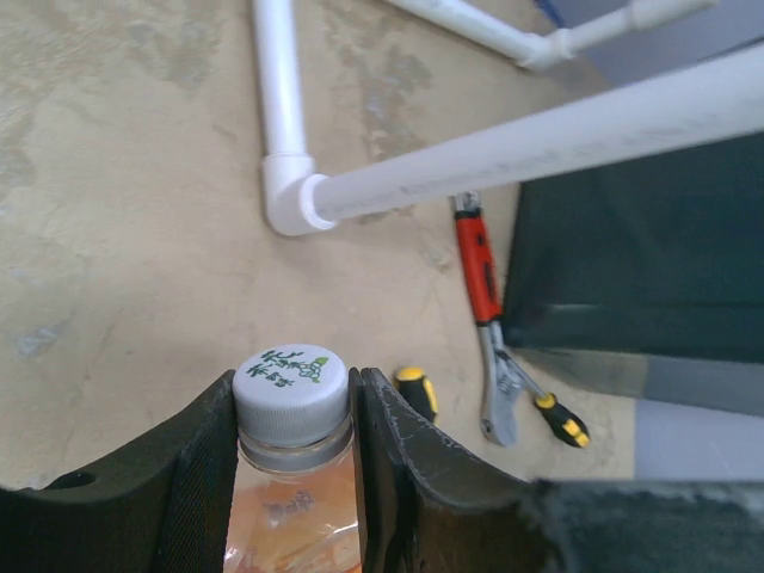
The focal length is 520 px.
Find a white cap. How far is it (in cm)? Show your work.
Position in the image: (291, 381)
Endpoints: (287, 345), (297, 470)
Span in the image = √((297 − 287)² + (470 − 345)²) = 125 px
Real span ≈ 3.3 cm
Distance = focal length × real span / span in the image = 520 × 3.3 / 125 = 13.7 cm
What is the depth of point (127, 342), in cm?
27.7
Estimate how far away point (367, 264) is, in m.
0.40
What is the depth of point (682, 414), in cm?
74.5
